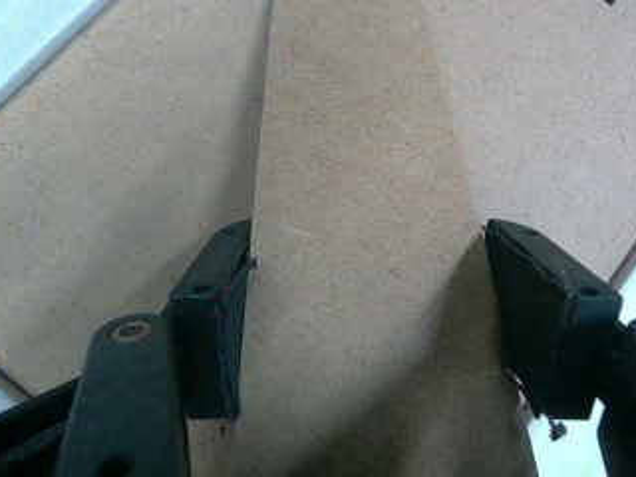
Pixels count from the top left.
Prompt: Please report the distance between the lens and the spot at pixel (195,243). [inches]
Response: That's 4.8 inches.

Prompt: Tell me the distance between the camera and the spot at pixel (237,84). [inches]
Response: That's 5.4 inches.

Prompt: What distance is there between the spot at pixel (277,289) and the spot at pixel (237,84)? [inches]
Response: approx 3.1 inches

